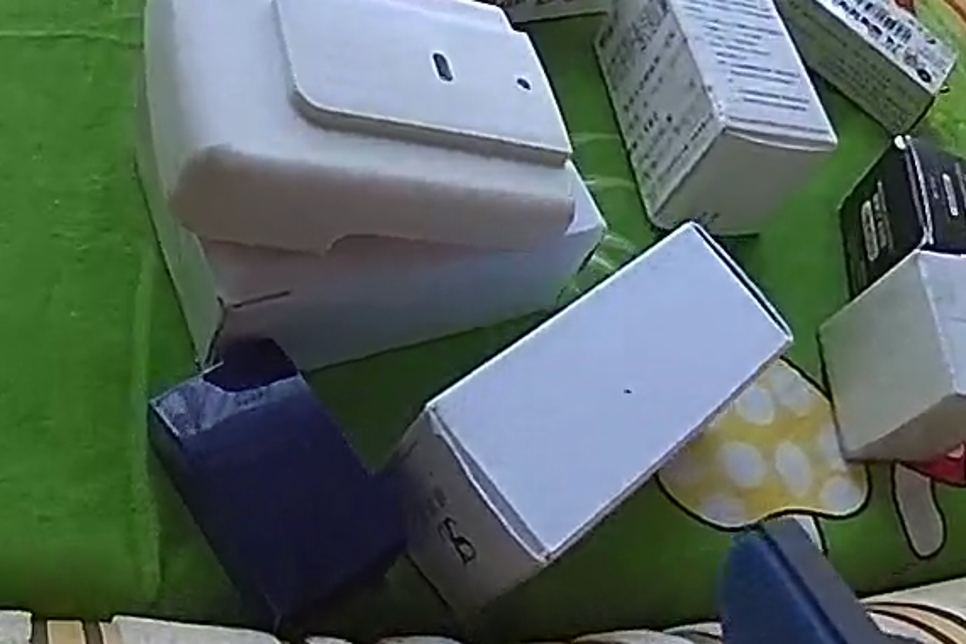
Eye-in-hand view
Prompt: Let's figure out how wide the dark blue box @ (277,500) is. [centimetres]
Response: My estimate is 3.2 cm.

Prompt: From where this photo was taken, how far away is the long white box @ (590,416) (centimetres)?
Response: The long white box @ (590,416) sits about 18.7 cm away.

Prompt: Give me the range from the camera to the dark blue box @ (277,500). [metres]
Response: About 0.185 m.

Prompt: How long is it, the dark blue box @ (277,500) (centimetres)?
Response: It measures roughly 5.0 cm.

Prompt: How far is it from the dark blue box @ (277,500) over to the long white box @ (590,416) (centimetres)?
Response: ~5.9 cm

